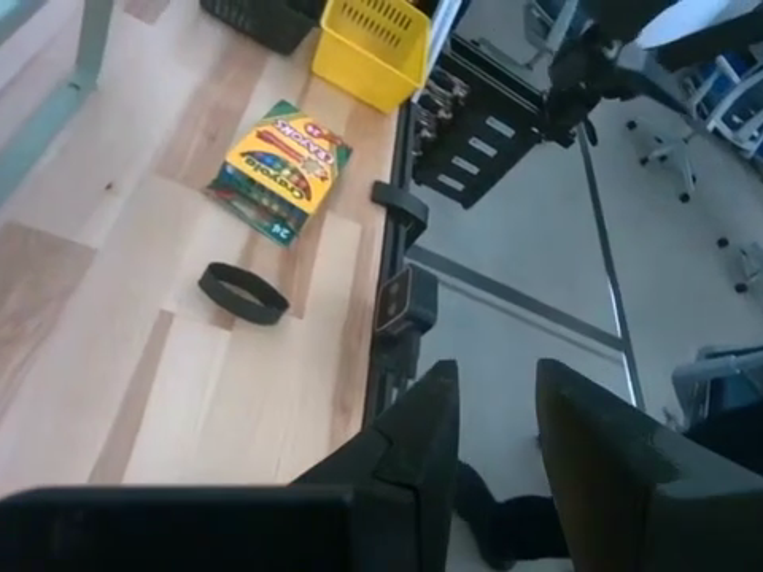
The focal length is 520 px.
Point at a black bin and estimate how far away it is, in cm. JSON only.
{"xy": [277, 23], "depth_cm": 47.1}
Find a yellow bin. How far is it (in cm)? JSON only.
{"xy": [375, 30], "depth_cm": 60.4}
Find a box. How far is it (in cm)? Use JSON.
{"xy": [283, 166], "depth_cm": 39.4}
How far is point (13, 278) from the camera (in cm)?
27.6
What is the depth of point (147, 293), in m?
0.314
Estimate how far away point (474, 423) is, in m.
1.525
